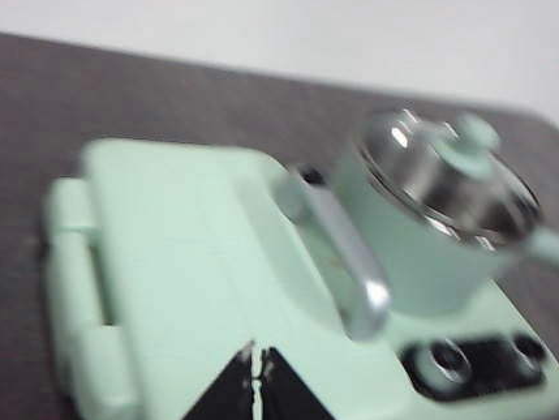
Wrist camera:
**Please compare the griddle plate at pixel [184, 285] and the spot at [420, 211] and say which is nearer to the camera. Return JSON.**
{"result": "griddle plate at pixel [184, 285]"}

**Please estimate how far the griddle plate at pixel [184, 285] lies from the spot at [358, 154]. [millimeters] Return JSON.**
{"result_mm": 169}

**How far from the spot at [420, 211] is the spot at [308, 154]? [millimeters] Return JSON.**
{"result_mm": 309}

**What depth does the camera see the spot at [358, 154] at? [millimeters] Return JSON.**
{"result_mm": 439}

**What's the camera depth reading for the spot at [497, 47]? [millimeters] Return JSON.**
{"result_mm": 983}

